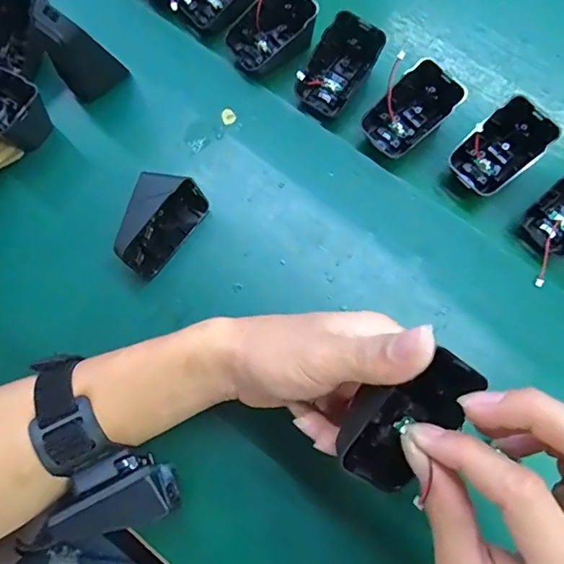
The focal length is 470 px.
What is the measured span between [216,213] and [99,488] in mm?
191

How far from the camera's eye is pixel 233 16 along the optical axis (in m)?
0.367

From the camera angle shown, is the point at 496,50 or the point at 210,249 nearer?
the point at 210,249

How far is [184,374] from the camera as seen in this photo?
25.4 centimetres

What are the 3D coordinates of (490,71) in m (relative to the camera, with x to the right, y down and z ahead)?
(0.172, -0.174, 0.387)

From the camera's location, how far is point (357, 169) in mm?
352

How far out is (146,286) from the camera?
330mm

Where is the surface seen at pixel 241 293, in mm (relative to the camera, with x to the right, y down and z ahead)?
(-28, 8, 328)

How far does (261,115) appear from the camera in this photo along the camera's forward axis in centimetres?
36.4

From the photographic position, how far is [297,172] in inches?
13.84

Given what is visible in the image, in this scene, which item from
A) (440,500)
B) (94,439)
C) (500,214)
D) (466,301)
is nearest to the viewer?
(440,500)

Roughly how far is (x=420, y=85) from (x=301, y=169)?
107 millimetres

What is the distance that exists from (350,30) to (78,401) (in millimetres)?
314

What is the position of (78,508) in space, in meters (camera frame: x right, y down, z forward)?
(-0.114, 0.126, 0.262)

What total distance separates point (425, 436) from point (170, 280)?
204 mm

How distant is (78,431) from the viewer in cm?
24.8

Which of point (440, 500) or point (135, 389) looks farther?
point (135, 389)

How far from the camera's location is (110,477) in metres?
0.263

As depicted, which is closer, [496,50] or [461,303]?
[461,303]

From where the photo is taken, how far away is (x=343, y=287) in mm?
329

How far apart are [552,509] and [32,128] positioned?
394mm

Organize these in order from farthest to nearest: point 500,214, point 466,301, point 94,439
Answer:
point 500,214, point 466,301, point 94,439

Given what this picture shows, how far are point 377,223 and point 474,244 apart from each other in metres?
0.071
